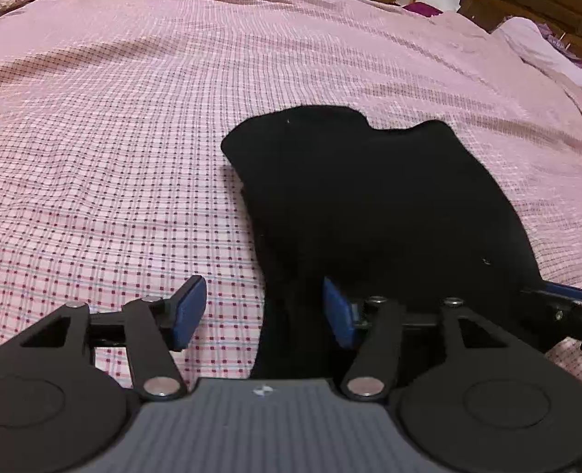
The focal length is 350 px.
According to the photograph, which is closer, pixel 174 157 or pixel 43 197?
pixel 43 197

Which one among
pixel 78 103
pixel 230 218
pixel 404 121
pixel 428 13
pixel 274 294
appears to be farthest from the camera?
pixel 428 13

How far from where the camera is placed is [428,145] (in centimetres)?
27.9

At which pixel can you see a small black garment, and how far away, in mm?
(376, 209), 216 mm

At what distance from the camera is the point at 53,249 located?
175mm

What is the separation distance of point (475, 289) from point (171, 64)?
16.56 inches

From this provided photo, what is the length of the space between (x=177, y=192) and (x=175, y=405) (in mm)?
203

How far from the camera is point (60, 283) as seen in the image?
16.3 cm

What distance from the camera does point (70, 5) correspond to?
1.900ft

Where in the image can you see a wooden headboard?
(565, 6)

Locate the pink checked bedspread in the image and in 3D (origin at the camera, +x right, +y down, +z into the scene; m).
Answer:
(80,143), at (-0.177, -0.075, 0.243)

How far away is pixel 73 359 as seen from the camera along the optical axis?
61mm

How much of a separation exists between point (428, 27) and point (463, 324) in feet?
4.833

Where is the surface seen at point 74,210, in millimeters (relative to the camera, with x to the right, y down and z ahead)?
(-146, -15, 199)

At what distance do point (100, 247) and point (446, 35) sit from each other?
141.7 centimetres

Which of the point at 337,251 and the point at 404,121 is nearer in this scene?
the point at 337,251

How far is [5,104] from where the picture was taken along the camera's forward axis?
10.04 inches

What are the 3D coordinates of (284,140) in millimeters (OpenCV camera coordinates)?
(-5, -74, 257)

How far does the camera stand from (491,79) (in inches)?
29.93

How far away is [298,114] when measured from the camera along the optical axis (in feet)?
0.918
